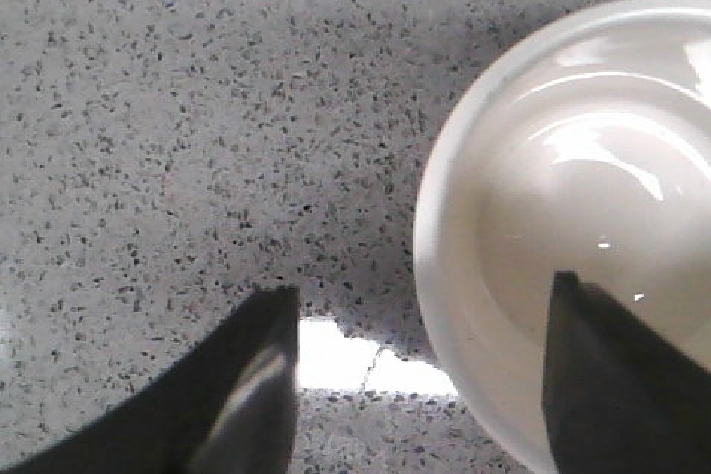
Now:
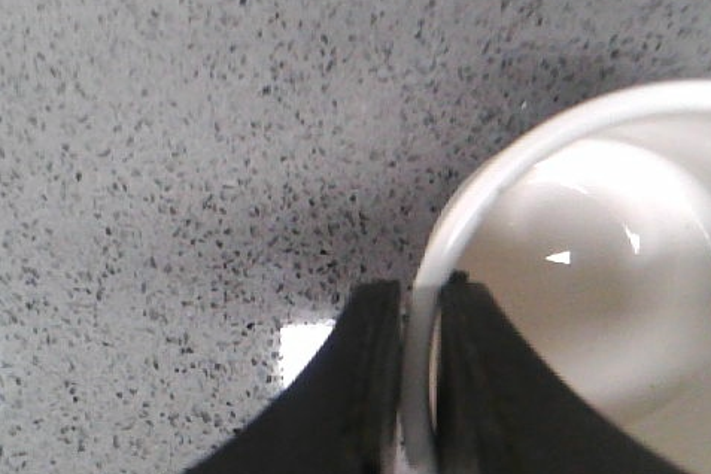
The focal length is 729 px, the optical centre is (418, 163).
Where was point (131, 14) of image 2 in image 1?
out of view
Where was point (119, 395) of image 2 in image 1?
[181, 264]
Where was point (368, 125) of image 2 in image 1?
[436, 32]
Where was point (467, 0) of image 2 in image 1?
out of view
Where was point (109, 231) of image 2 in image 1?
[185, 111]
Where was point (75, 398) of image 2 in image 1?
[138, 263]
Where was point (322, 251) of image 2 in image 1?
[382, 145]
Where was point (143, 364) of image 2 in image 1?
[205, 236]
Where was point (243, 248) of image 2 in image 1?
[308, 136]
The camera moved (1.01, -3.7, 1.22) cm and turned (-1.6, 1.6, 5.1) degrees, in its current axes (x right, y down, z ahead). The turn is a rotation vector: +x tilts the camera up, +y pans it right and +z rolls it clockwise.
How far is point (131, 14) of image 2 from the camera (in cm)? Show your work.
Same point in image 1: out of view, so can't triangulate
Depth ≈ 22.6 cm
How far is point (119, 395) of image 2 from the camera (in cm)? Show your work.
Same point in image 1: (181, 264)
Lens distortion: small
With the camera's turn undone = (181, 264) rotated by (1.6, -1.6, -5.1) degrees = (168, 266)
Parallax in y = 266 − 395 = -129 px
Pixels from centre = 266 − 163 = 103 px
Depth = (focal length × move down − pixels from centre × move ahead) / parallax = (729 × (-3.7) − 103 × 1.22) / (-129) = (-2697.3 − 125.66) / (-129) = -2822.96 / (-129) = 21.9 cm
